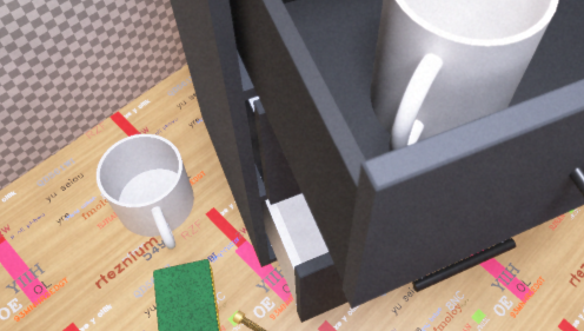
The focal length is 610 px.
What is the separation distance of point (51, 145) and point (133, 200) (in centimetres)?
33.4

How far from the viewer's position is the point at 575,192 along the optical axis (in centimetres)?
32.0

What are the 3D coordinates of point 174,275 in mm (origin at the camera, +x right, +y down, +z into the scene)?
(-119, 113, 658)

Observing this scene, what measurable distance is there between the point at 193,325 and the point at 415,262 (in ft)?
1.251

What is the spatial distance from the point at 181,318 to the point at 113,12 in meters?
0.472

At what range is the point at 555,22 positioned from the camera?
0.422 meters

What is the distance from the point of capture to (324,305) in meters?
0.626

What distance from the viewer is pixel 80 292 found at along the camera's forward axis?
0.684 meters

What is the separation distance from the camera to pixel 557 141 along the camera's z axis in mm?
237

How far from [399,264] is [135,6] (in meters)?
0.734

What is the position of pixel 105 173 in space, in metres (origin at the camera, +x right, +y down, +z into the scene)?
(-0.196, 0.008, 0.680)

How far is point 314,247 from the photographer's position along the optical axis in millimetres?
683

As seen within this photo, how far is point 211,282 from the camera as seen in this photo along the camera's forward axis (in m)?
0.654

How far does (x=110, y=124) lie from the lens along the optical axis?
784 millimetres

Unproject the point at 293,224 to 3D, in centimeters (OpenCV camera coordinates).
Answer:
(0.3, 6.6, 69.7)

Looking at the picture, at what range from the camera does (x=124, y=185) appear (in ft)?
2.409
